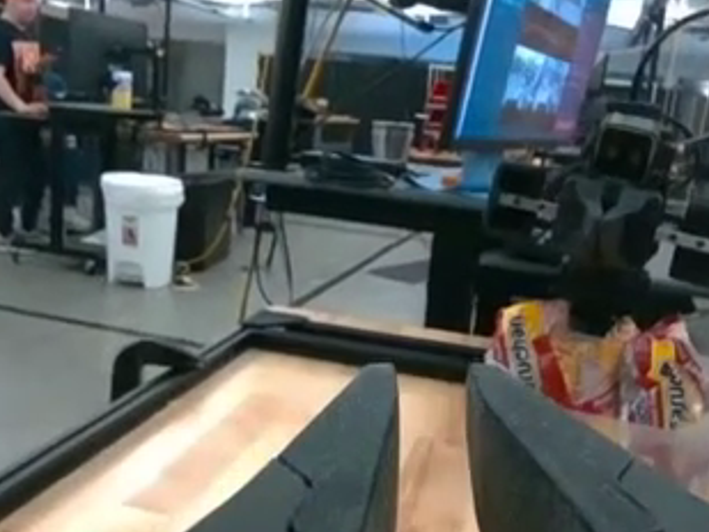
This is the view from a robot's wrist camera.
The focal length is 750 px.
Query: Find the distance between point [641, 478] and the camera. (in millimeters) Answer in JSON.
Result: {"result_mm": 70}
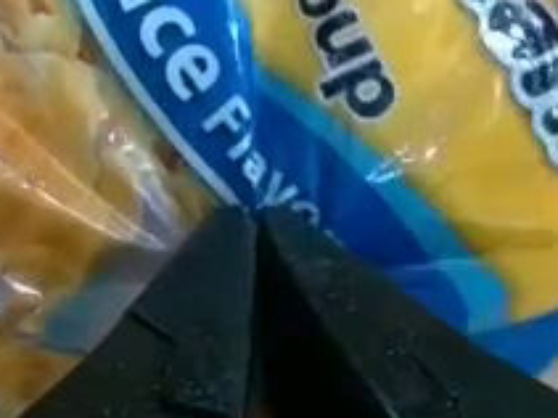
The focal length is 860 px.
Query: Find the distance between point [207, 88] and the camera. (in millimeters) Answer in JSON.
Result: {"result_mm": 98}
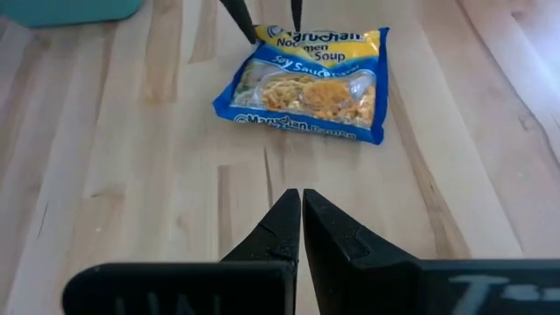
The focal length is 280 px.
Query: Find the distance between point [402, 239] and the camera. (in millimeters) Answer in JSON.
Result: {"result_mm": 211}
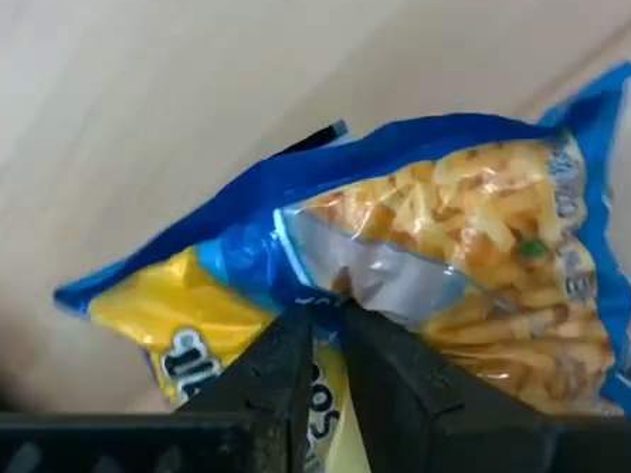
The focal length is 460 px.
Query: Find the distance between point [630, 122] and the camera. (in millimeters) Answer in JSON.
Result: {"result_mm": 95}
